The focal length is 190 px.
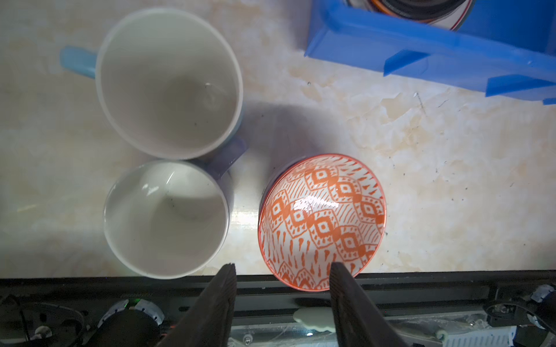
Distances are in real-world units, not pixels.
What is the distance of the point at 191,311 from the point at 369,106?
258 millimetres

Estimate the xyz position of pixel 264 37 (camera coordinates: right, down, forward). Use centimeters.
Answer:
(-1.8, -13.6, 21.9)

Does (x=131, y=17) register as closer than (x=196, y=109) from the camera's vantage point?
Yes

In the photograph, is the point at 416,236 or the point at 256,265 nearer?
the point at 256,265

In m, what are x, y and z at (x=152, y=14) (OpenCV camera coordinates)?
(-0.072, -0.080, 0.110)

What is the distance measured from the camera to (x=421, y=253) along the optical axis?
0.283m

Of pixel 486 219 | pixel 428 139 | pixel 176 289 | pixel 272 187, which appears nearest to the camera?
pixel 272 187

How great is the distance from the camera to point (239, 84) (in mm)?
119

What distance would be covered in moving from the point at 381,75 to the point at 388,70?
0.025 meters

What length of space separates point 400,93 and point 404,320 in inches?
11.90

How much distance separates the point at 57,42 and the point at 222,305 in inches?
11.12

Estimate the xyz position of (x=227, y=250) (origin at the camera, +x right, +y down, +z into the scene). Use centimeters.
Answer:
(-6.4, 9.6, 24.0)

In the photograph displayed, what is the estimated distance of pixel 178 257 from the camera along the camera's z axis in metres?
0.168

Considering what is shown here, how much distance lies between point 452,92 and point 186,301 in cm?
43.1

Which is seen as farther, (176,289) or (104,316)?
(176,289)

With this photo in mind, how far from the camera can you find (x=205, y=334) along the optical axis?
62mm

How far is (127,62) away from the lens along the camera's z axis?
122mm

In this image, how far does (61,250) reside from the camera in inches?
8.39

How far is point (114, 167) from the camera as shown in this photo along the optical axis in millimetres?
211

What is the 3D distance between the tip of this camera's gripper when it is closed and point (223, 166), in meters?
0.095

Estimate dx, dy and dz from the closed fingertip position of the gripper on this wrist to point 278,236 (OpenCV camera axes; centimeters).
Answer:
(-0.1, 1.5, 10.1)

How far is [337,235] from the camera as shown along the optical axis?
0.209m

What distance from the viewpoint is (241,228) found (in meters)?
0.239

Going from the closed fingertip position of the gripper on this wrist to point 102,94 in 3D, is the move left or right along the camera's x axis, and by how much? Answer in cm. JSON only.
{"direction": "left", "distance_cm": 9.8}

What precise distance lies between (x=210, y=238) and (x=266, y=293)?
5.02 inches

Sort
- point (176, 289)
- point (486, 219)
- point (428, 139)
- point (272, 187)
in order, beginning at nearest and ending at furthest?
point (272, 187) < point (176, 289) < point (428, 139) < point (486, 219)

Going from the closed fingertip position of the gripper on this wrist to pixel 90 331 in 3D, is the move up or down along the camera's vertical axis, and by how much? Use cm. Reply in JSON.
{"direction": "down", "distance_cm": 6.5}
